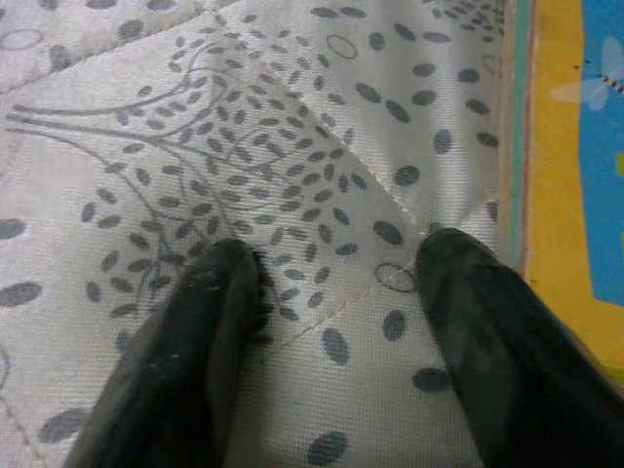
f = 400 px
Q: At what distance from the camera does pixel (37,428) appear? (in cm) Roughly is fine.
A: It's roughly 8 centimetres from the lens.
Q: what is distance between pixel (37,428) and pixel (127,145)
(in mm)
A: Somewhere around 68 millimetres.
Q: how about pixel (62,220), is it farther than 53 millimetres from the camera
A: yes
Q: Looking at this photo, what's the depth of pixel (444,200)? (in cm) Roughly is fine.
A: Close to 11 centimetres.
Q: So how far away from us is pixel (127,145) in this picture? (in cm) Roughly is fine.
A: 11 centimetres or so.
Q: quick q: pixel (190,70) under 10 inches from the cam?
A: yes
